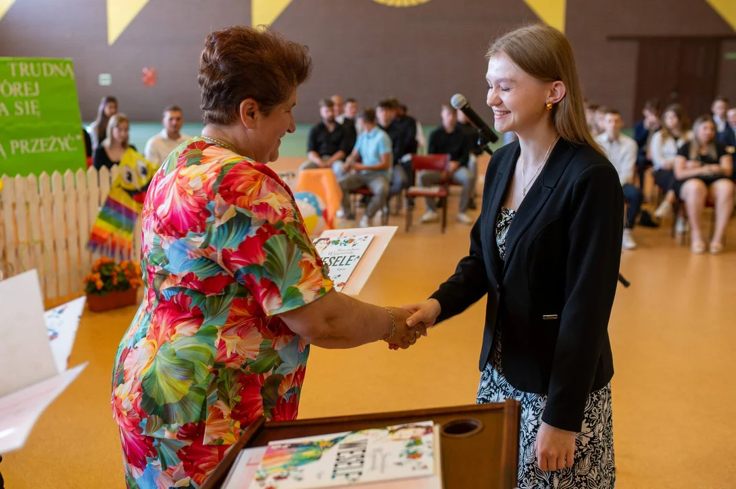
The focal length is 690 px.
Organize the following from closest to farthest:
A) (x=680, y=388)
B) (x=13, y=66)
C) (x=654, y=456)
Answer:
(x=654, y=456) → (x=680, y=388) → (x=13, y=66)

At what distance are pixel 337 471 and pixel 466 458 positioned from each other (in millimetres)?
195

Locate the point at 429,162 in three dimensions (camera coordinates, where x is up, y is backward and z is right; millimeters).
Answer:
(1080, -9133, 815)

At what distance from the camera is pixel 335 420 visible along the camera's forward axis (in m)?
1.13

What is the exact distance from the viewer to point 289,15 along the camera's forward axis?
15.2 meters

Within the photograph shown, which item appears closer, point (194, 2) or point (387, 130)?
point (387, 130)

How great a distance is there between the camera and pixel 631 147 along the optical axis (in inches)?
307

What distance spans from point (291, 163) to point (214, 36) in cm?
1298

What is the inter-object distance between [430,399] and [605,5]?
1282 centimetres

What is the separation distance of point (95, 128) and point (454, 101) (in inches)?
281

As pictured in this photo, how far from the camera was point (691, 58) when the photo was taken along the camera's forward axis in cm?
1410

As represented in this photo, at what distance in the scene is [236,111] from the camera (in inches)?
53.5

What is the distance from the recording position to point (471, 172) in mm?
9352

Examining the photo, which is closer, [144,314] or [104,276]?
[144,314]

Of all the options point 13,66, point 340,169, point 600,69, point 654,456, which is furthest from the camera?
point 600,69

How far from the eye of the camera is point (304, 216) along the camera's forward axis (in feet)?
20.2

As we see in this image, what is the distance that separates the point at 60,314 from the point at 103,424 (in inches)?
95.8

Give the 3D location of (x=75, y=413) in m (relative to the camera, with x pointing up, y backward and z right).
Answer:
(-0.85, -3.47, -1.46)

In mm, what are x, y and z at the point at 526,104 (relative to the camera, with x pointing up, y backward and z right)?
(312, -1548, 354)

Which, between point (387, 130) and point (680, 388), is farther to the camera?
point (387, 130)

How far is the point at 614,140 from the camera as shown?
7.89 meters

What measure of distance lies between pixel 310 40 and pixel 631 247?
978 cm

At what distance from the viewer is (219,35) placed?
1342 millimetres
